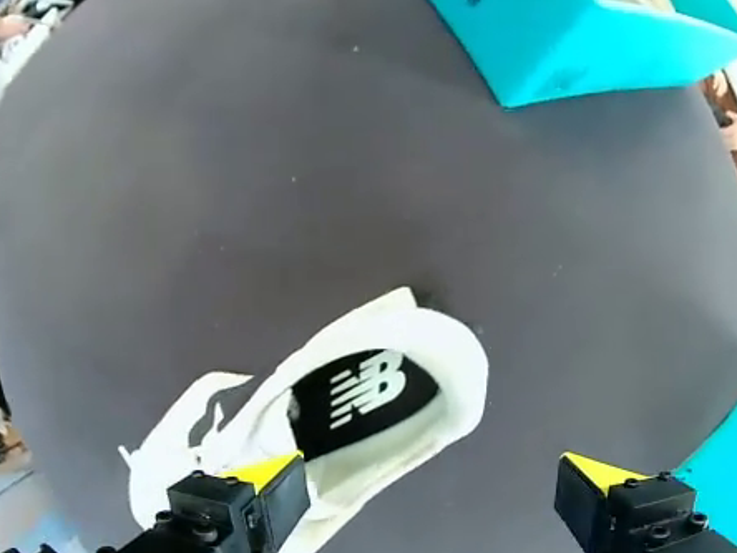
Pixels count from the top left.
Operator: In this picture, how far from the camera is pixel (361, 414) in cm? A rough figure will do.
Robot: 19
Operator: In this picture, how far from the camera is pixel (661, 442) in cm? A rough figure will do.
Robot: 23
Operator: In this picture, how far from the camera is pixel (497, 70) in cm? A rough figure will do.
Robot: 23
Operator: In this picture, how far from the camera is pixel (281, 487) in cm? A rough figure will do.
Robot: 8
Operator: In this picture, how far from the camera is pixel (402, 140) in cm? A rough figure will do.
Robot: 25
